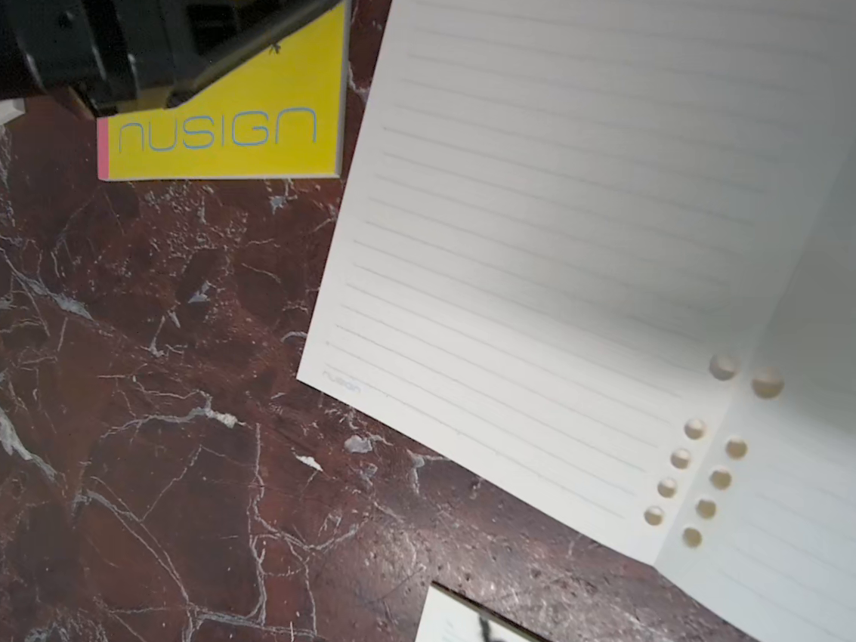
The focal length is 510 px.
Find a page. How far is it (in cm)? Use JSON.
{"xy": [625, 90], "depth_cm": 15.4}
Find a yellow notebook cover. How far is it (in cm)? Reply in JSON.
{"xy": [262, 125], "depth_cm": 21.7}
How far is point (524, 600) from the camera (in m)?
0.187
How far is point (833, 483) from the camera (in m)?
0.139
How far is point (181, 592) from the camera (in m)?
0.274
